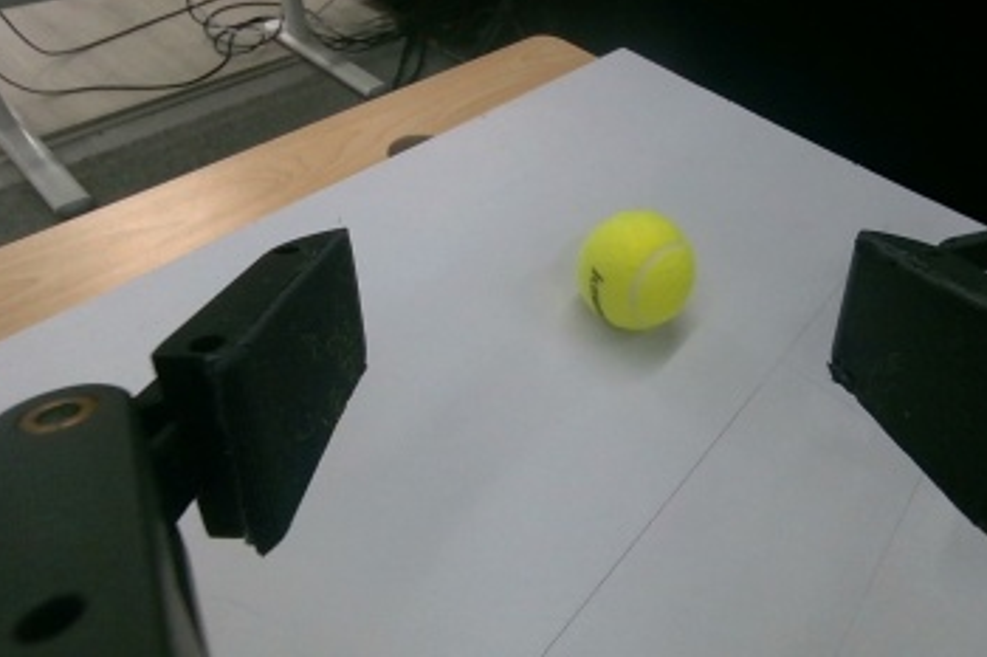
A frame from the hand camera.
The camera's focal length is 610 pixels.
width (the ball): 6.4 cm
